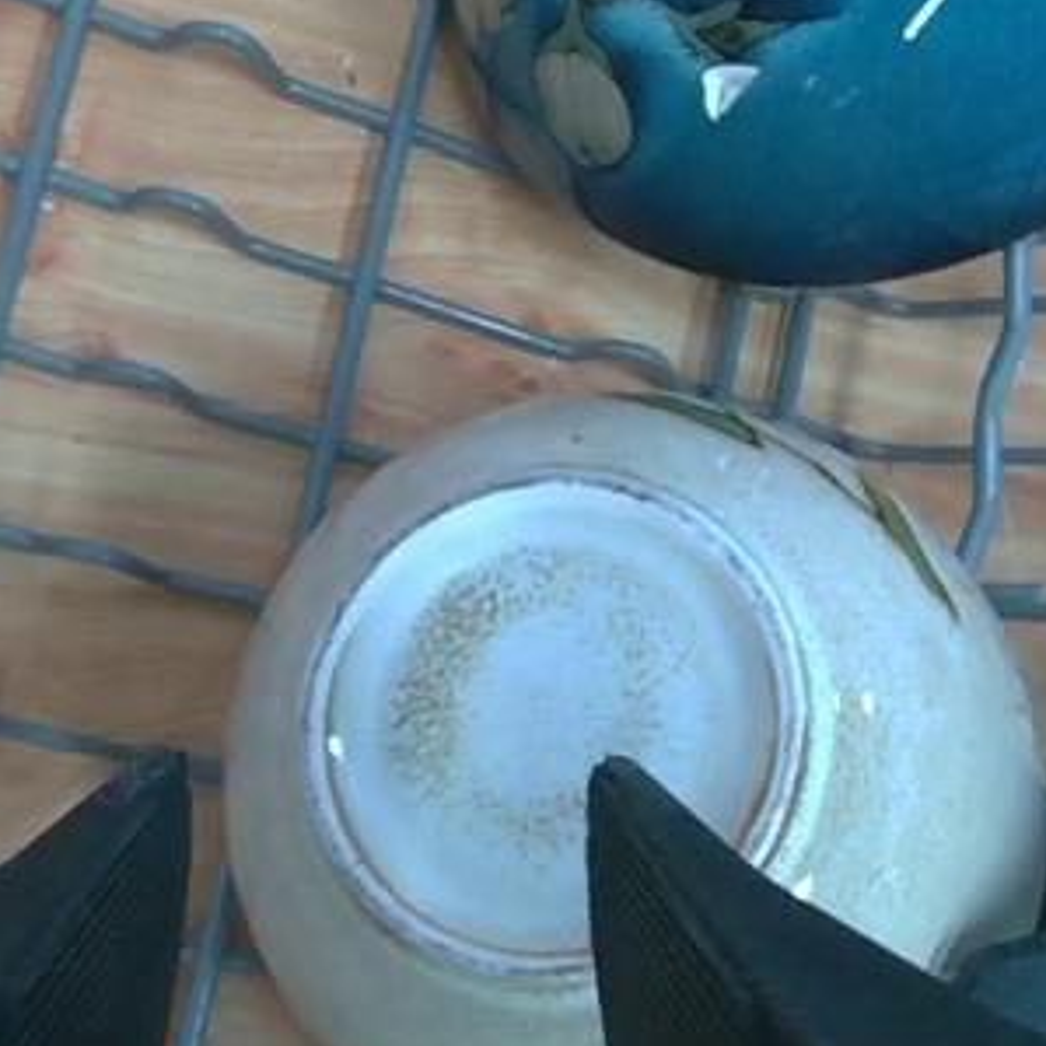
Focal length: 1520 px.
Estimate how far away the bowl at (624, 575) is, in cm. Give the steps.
True size ≈ 9.9 cm
Opposite edges: (277, 978), (941, 543)
Size in pixels = sqrt((941 - 277)^2 + (978 - 543)^2) = 794 px
Depth = focal length * true size / size in pixels = 1520 * 9.9 / 794 = 19.0 cm
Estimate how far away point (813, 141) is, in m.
0.207
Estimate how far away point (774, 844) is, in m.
0.163
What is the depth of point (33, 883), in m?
0.106
